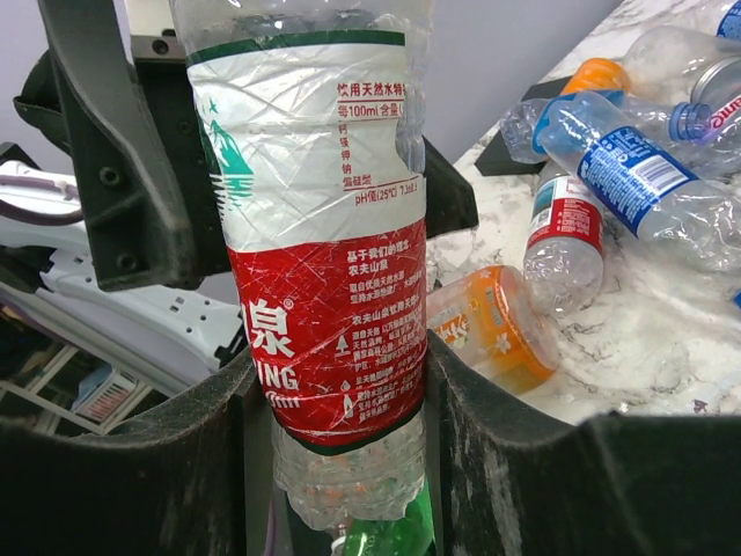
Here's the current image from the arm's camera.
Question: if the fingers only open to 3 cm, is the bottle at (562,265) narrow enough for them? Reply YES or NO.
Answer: NO

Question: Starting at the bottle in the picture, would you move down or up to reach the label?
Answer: up

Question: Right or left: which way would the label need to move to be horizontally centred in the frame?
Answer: left

